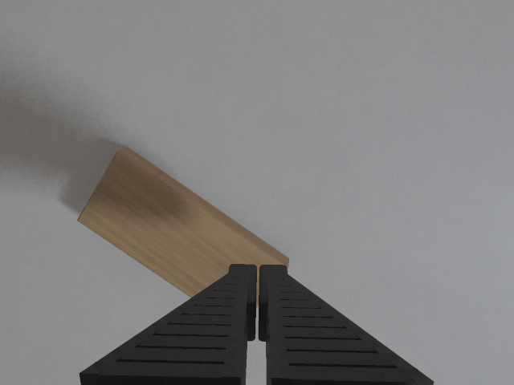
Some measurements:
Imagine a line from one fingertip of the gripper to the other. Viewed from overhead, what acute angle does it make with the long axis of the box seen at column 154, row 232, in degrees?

33

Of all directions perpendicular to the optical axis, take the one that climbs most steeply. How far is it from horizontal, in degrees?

15

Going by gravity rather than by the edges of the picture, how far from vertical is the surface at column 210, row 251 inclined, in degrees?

90

